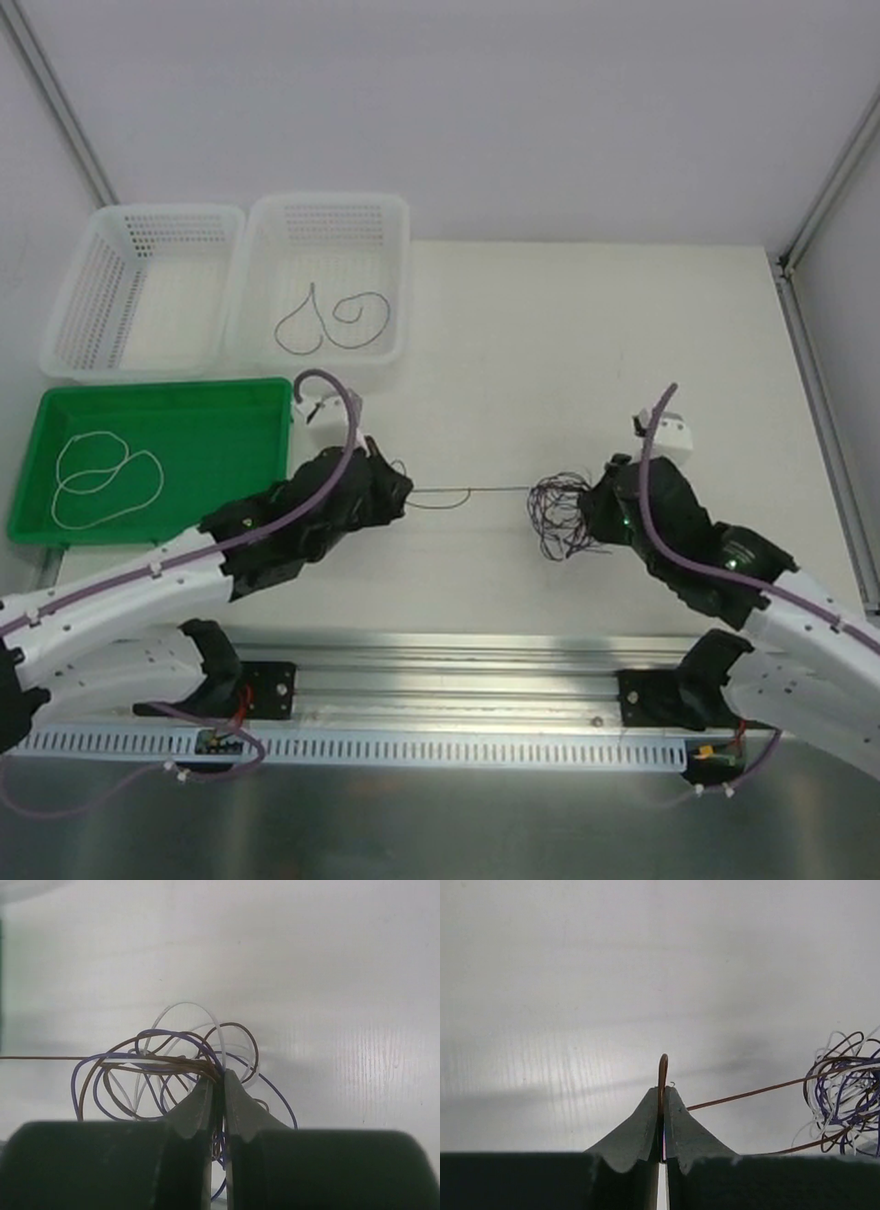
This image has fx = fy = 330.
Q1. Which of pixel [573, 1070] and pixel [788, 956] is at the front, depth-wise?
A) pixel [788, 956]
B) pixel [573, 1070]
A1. B)

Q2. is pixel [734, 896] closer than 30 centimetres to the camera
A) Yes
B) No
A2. B)

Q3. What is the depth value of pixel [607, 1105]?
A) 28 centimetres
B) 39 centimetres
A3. A)

